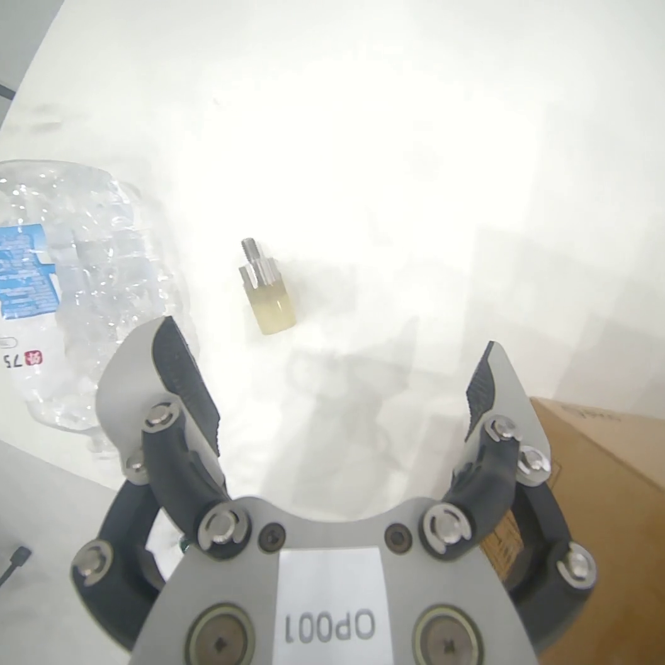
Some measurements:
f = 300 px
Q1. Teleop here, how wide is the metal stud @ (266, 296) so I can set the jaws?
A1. 0.025 metres

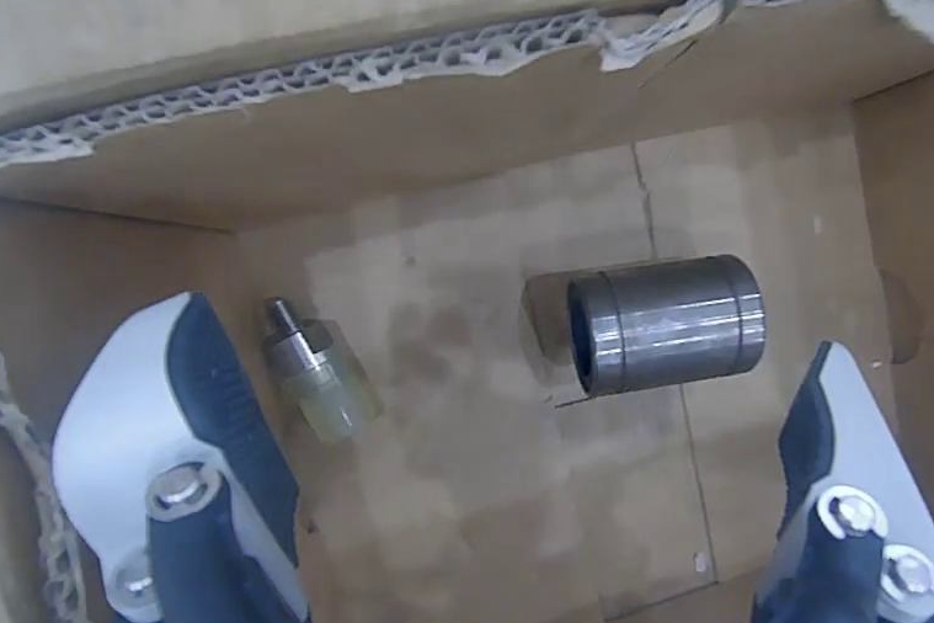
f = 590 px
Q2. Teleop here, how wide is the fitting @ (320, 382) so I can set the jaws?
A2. 0.028 metres

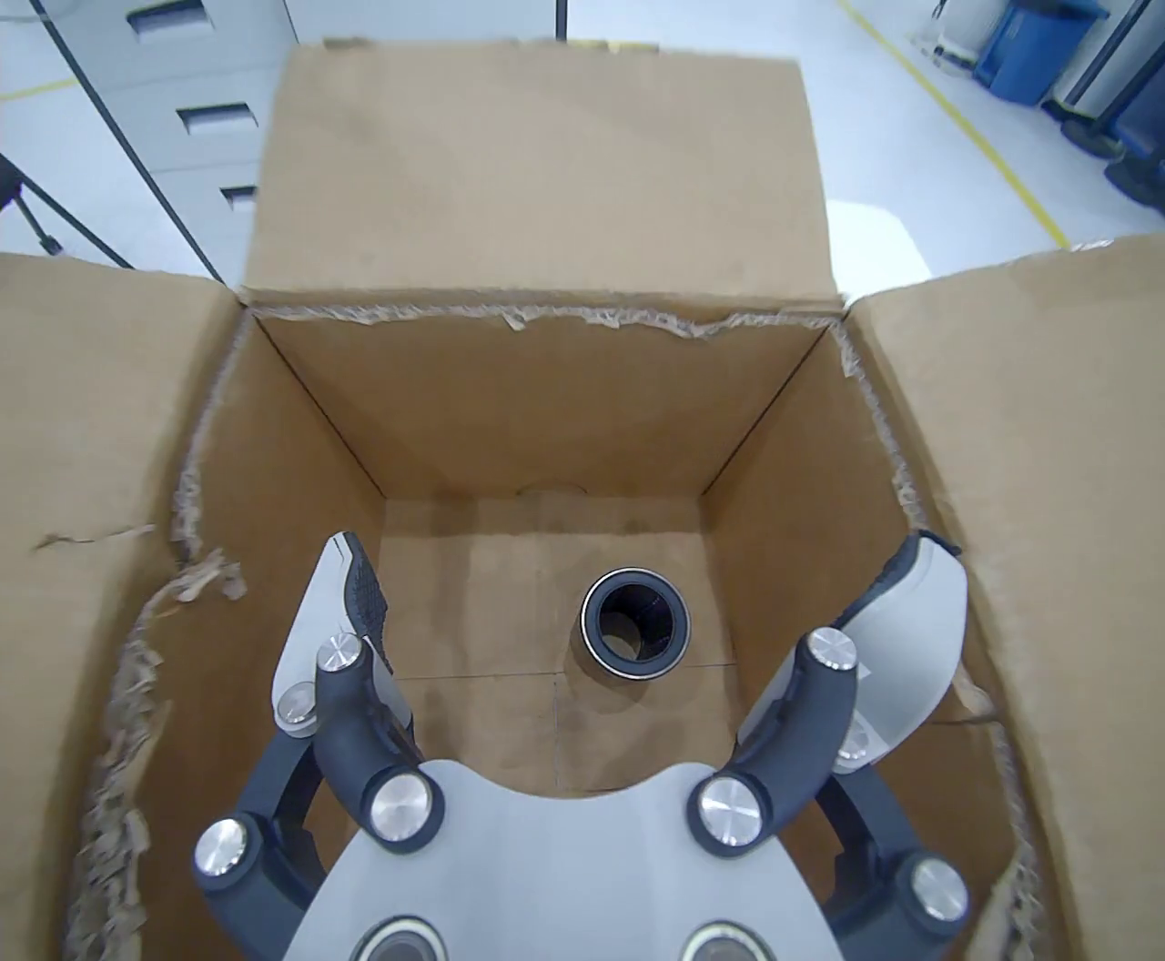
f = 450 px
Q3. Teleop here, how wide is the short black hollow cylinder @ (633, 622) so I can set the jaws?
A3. 0.052 metres

